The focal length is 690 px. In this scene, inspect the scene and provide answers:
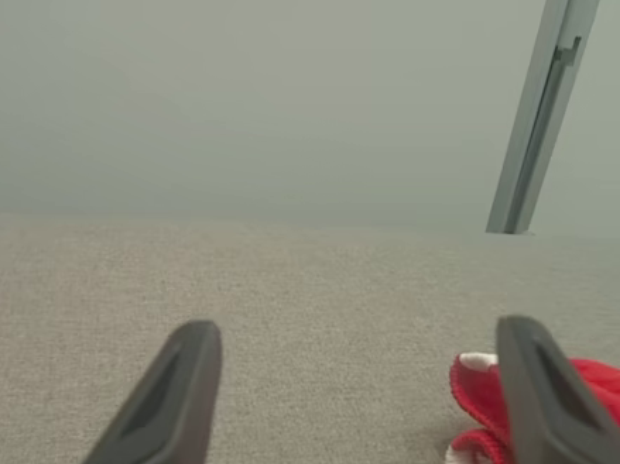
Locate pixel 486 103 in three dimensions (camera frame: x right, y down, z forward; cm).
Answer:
(21.0, -15.4, 83.3)

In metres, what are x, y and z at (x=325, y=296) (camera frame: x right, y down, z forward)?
(0.009, 0.039, 0.419)

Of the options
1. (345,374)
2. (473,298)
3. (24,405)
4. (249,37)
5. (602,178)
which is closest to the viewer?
(24,405)

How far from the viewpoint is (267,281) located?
1.409 feet

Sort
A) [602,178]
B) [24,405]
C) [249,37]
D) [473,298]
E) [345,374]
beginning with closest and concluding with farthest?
[24,405], [345,374], [473,298], [249,37], [602,178]

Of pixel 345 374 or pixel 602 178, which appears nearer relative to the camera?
pixel 345 374

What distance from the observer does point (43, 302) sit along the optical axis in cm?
37.6

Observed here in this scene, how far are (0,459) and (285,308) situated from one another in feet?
0.565

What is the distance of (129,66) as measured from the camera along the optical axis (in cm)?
74.6

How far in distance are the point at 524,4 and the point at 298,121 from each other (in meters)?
0.288

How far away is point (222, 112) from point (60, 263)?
0.394 metres

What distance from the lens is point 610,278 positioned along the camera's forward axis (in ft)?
1.674

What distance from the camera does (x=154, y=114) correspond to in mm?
770

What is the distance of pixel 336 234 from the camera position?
0.516 metres

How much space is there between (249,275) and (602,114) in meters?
0.621

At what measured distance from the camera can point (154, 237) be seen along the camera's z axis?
0.470 m

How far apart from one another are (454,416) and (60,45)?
1.897ft

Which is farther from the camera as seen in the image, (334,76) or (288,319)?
(334,76)

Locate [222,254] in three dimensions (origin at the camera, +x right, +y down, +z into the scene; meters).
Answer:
(-0.057, 0.015, 0.459)

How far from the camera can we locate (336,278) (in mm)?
445

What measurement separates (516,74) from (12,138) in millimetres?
563

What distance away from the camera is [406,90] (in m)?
0.809

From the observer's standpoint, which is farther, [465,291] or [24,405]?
[465,291]
